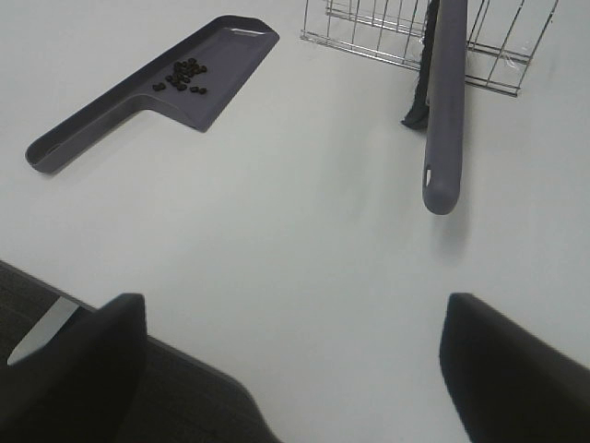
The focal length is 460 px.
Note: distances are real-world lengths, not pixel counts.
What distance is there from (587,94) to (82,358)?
2.174 feet

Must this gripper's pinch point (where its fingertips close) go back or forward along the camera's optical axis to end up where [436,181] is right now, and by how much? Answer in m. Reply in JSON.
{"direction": "forward", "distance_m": 0.237}

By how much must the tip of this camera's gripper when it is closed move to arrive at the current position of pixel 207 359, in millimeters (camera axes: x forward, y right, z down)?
(246, -69, 90)

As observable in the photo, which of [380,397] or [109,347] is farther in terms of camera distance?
[380,397]

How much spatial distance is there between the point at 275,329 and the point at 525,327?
206mm

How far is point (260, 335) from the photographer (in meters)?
0.377

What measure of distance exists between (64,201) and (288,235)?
227mm

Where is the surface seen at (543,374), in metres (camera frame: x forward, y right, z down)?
(0.080, 0.043, 0.029)

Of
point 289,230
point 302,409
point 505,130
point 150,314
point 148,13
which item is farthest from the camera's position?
point 148,13

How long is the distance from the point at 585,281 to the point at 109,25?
66.3 cm

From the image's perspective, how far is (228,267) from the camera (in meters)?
0.417

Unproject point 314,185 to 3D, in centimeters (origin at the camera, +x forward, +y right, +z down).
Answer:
(47.9, 2.0, -2.0)

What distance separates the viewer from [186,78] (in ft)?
1.930

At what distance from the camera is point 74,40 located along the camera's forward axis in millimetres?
638

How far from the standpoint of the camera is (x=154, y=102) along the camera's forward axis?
55.8cm

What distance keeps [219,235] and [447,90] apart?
0.245 meters

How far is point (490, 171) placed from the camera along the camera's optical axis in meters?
0.495

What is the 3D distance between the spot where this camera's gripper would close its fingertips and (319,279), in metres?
0.292

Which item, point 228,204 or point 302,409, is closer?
point 302,409

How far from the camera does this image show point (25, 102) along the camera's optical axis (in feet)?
1.819

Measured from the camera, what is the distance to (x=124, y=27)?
25.99 inches

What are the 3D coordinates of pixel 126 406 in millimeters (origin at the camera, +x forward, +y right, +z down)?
(107, -39, 46)

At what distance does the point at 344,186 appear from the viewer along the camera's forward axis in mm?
479

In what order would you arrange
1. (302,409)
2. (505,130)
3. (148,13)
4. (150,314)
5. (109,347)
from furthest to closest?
(148,13)
(505,130)
(150,314)
(302,409)
(109,347)

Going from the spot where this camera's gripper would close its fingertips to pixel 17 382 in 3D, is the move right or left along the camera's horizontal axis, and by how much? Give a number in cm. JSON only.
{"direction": "left", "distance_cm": 4.5}

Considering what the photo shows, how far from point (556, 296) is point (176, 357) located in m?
0.325

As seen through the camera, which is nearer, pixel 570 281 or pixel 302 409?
pixel 302 409
